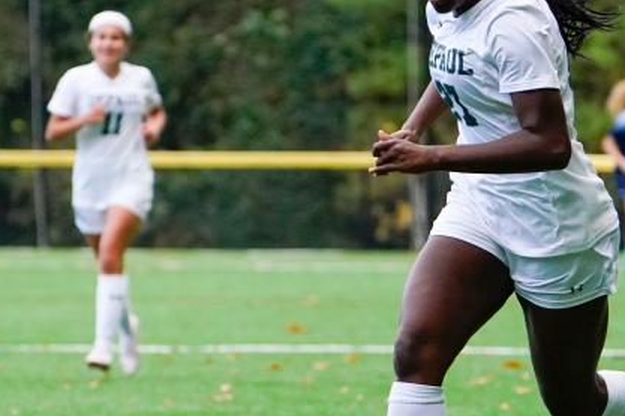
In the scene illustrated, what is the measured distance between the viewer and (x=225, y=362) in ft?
86.9

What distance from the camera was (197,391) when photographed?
906 inches

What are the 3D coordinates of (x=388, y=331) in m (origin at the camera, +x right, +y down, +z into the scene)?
(0.59, 0.96, 32.12)

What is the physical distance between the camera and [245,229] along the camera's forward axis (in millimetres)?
73814

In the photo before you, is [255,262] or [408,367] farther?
[255,262]

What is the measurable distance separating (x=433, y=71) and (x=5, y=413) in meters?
9.28

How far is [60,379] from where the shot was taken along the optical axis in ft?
79.7

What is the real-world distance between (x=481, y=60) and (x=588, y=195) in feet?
2.02

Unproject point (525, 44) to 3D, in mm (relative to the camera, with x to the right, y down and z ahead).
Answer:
(563, -434, 10973)

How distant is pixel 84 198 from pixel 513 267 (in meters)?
14.0

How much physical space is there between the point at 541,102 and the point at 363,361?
15.8 m

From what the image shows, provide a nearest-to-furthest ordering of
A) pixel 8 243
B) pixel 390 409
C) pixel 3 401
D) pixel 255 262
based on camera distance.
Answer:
1. pixel 390 409
2. pixel 3 401
3. pixel 255 262
4. pixel 8 243

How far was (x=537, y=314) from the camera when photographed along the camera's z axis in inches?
466

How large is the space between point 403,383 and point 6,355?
16.2 metres

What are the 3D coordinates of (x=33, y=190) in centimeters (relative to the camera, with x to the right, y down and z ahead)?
(-510, -32, 7587)

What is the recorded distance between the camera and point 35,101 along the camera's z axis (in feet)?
239

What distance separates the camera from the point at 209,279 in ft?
159

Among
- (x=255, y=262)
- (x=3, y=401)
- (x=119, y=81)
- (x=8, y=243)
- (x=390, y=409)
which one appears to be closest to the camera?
(x=390, y=409)

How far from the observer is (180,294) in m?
42.3

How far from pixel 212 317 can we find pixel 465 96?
77.9 feet

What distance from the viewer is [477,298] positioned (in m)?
11.6

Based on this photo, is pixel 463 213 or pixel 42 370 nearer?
pixel 463 213
